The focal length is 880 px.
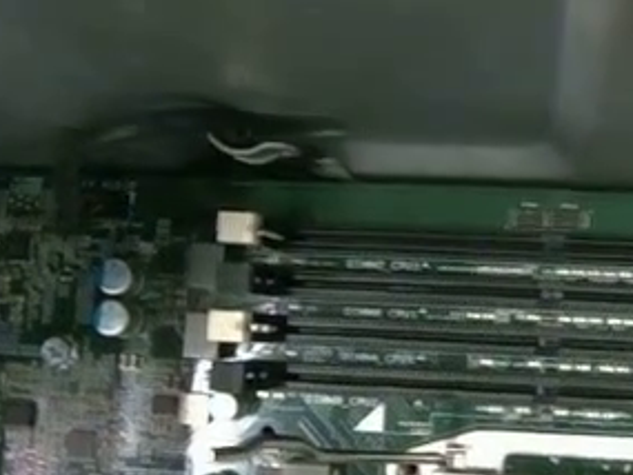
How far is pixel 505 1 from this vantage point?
9.7 centimetres

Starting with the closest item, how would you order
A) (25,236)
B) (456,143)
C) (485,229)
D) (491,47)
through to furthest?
(491,47) < (456,143) < (485,229) < (25,236)

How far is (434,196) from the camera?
0.636 feet

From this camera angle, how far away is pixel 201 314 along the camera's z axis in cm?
19.8

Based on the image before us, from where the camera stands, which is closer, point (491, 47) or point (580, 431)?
point (491, 47)

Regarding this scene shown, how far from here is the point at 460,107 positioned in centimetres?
14.4

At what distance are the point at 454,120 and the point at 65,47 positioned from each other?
0.063 metres

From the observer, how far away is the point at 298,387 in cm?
19.6

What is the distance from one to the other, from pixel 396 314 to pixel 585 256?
0.043m

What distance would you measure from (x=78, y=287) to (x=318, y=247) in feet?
0.188

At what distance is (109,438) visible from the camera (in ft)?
0.676

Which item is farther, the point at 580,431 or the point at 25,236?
the point at 25,236

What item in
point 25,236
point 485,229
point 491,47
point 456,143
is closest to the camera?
point 491,47

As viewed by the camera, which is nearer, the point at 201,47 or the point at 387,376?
the point at 201,47

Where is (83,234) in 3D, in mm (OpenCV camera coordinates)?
(-53, -1, 213)

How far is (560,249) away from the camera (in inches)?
7.30

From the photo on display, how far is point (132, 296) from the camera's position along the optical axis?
208mm

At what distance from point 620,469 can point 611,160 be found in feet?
0.217

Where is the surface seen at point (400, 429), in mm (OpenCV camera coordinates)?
(19, 42, 190)

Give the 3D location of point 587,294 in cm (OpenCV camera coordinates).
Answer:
(5.8, 1.2, 18.3)

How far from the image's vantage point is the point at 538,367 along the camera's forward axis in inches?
7.24

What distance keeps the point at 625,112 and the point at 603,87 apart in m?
0.012
